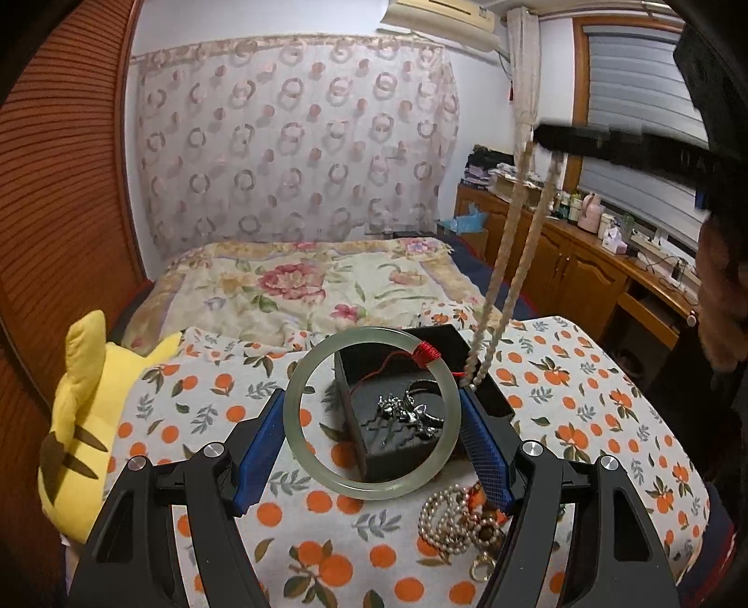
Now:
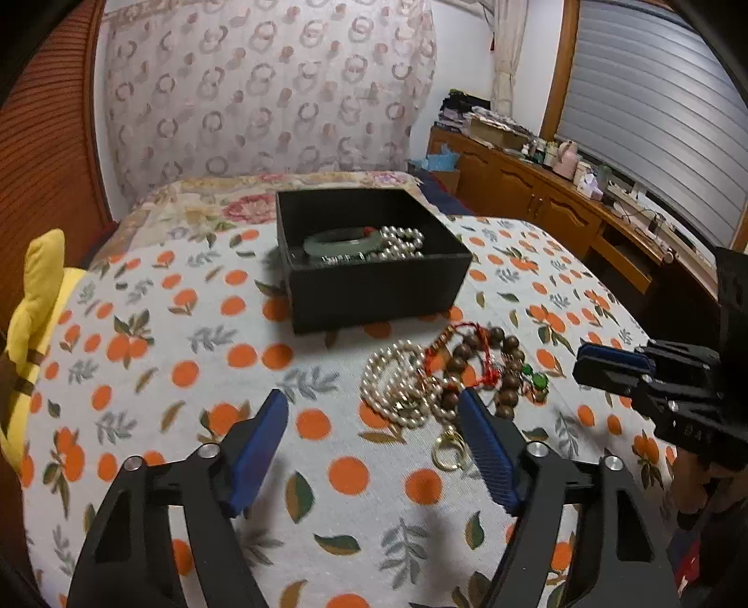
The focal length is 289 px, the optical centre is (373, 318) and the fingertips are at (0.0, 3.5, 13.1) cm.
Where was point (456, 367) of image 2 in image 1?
[493, 506]
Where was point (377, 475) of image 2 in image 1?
[429, 588]
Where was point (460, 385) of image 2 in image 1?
[494, 524]
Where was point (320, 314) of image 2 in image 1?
[386, 470]
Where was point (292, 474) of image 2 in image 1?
[368, 591]
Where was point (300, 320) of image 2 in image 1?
[370, 476]
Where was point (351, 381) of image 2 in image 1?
[410, 520]
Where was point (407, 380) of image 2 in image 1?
[454, 518]
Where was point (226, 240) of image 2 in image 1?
[283, 368]
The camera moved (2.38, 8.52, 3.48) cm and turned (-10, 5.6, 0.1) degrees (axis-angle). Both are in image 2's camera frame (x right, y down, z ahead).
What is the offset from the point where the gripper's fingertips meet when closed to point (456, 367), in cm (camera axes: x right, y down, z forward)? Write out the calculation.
Match in image 1: (493, 506)
Lens distortion: too large to triangulate
Depth by eye: about 18.2 cm
Right of the camera: about 5.4 cm
Down from the camera: about 3.2 cm
Offset = (right, down, depth) - fingertips = (5.4, 3.2, 18.2) - (0.0, 3.5, 13.1) = (5.4, -0.3, 5.1) cm
Is that point where the fingertips would close? no
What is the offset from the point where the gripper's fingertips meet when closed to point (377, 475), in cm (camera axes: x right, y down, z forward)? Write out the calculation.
Match in image 1: (429, 588)
Lens distortion: too large to triangulate
Depth by eye: about 13.5 cm
Right of the camera: about 0.2 cm
Down from the camera: about 8.2 cm
Offset = (right, down, depth) - fingertips = (0.2, 8.2, 13.5) - (0.0, 3.5, 13.1) = (0.2, 4.7, 0.4) cm
Is that point where the fingertips would close? no
